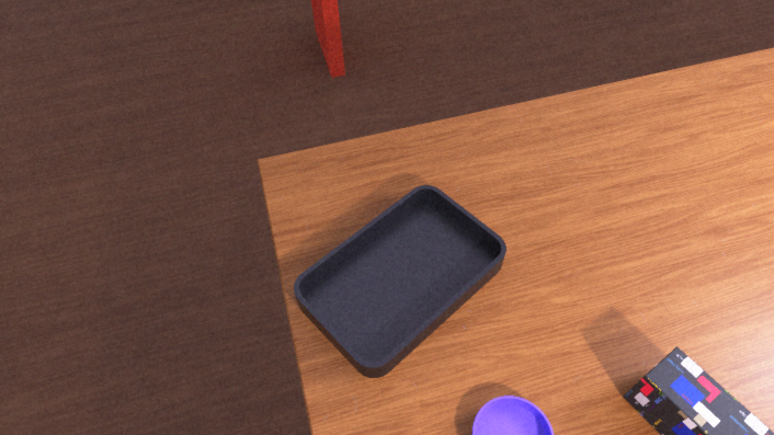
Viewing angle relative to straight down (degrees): 36°
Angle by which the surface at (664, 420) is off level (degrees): 90°
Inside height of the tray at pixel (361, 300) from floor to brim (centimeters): 2 centimeters
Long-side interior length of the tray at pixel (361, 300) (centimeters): 19 centimeters
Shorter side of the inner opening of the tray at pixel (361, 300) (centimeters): 12 centimeters
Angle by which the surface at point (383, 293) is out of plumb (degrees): 90°
